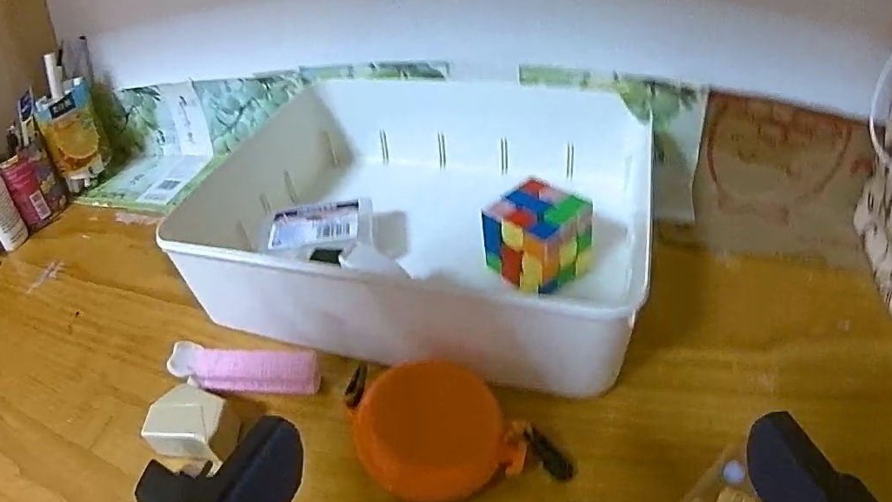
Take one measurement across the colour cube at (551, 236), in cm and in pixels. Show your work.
Actual span ~ 7.2 cm
Opposite edges: (483, 236), (591, 236)
Span in the image = 591 - 483 = 108 px
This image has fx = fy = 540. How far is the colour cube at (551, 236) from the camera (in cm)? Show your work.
Distance from the camera = focal length * actual span / span in the image = 540 * 7.2 / 108 = 36.0 cm
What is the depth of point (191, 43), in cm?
44.1
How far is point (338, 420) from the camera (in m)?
0.29
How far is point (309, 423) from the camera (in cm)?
28.6
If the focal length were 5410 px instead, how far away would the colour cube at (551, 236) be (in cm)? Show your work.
Distance from the camera = focal length * actual span / span in the image = 5410 * 7.2 / 108 = 360.7 cm
